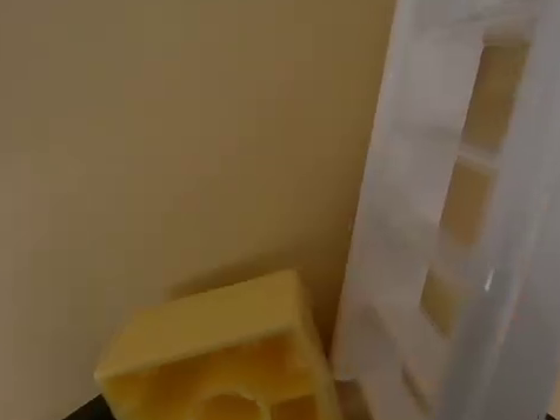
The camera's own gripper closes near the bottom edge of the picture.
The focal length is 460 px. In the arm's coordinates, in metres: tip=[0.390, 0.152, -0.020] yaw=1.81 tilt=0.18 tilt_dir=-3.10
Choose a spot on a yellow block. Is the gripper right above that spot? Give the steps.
Yellow block: pixel (233, 418)
Spot straight below the gripper: (306, 401)
Offset right in the image ~ -0.012 m
Offset up in the image ~ 0.013 m, after correcting for the viewing angle (in raw pixels, the point is below the landing spot)
Image right, in the arm's axes = (cos(yaw), sin(yaw)) = (cos(1.81), sin(1.81)) = (-0.237, 0.972)
Image up, in the arm's axes = (-sin(yaw), cos(yaw)) = (-0.972, -0.237)
Move = offset right * image right + offset up * image up = -0.012 * (-0.237, 0.972) + 0.013 * (-0.972, -0.237) = (-0.010, -0.015) m
New position = tip + move = (0.390, 0.152) + (-0.010, -0.015) = (0.380, 0.137) m
Distance to move = sqrt((-0.010)**2 + (-0.015)**2) = 0.018 m
Lined up (within 0.02 m)? 0.018 < 0.02, so yes
